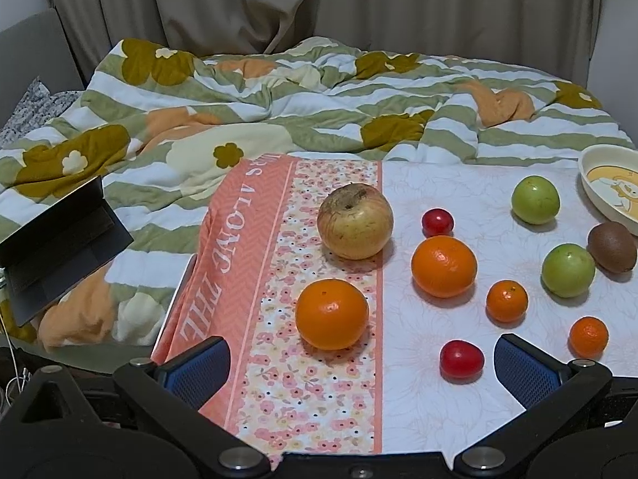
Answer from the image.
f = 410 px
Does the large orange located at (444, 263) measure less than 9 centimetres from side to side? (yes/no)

Yes.

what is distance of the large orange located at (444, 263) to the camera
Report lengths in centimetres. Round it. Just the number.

35

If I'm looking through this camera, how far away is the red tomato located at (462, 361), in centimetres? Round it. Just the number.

30

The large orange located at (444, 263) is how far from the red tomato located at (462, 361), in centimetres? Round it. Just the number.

9

